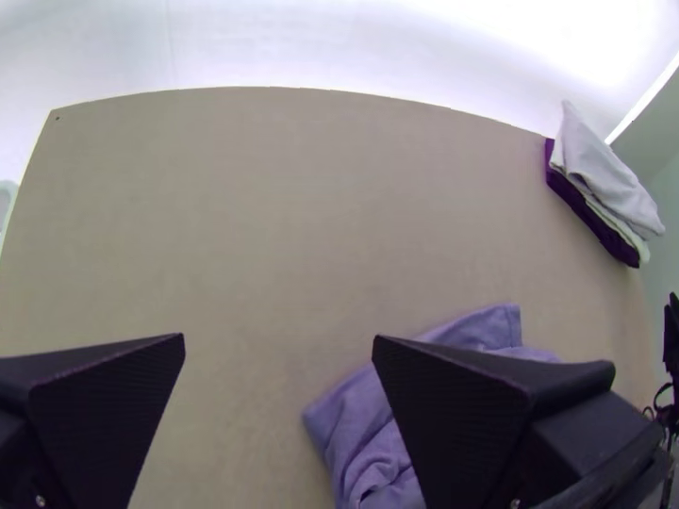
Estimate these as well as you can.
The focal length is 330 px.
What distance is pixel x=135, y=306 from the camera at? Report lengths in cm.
It's about 25.6 cm away.
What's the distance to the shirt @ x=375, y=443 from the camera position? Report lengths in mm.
Roughly 218 mm from the viewpoint.
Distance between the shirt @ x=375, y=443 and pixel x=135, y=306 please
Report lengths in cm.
Approximately 24.3 cm.
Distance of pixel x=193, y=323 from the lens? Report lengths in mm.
The depth is 268 mm.
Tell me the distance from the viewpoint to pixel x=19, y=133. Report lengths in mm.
I'd say 336 mm.
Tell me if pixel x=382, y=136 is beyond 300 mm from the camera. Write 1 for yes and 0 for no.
1
